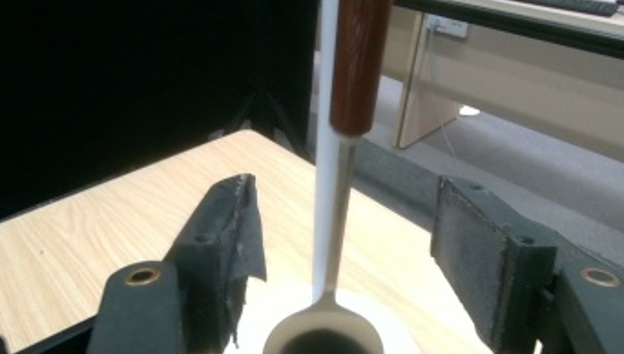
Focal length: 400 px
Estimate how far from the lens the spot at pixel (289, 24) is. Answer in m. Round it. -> 1.52 meters
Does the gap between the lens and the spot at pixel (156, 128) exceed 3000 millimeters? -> No
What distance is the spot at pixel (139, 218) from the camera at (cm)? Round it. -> 55 centimeters
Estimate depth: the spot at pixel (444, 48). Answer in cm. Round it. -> 169 centimeters
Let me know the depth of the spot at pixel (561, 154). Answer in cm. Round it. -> 211 centimeters
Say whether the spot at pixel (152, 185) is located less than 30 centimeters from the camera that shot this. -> No
